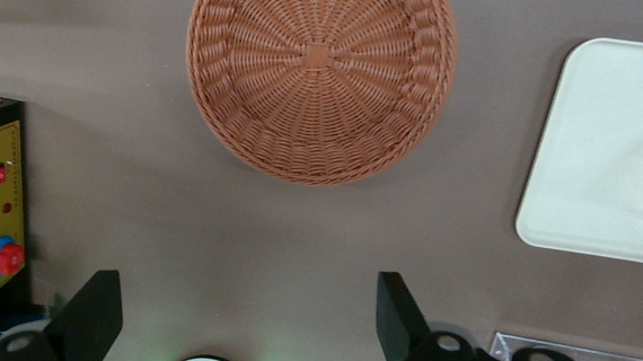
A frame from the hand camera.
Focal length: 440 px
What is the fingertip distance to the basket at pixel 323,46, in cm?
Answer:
39.1 cm
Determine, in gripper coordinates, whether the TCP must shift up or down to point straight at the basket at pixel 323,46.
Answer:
up
